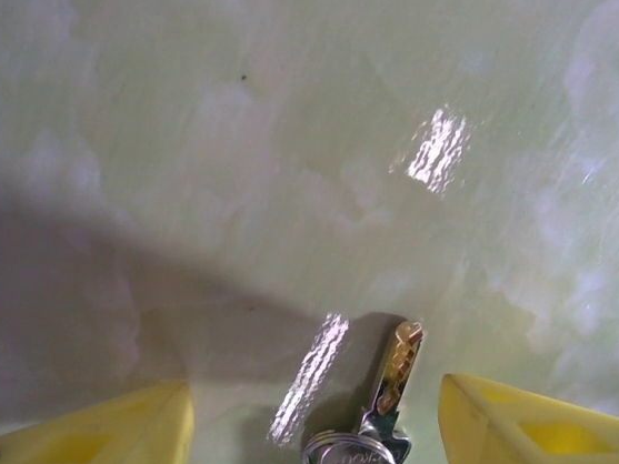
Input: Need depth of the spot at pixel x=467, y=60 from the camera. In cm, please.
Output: 7.6 centimetres
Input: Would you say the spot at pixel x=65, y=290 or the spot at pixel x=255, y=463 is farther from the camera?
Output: the spot at pixel x=255, y=463
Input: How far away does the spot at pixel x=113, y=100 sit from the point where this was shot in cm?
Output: 7.3 centimetres
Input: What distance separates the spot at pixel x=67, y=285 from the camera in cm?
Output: 8.4 centimetres
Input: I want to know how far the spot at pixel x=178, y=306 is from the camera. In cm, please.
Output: 8.8 centimetres
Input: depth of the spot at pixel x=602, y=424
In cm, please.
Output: 6.8 centimetres
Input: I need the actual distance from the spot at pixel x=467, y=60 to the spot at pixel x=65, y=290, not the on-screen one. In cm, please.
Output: 8.7 centimetres
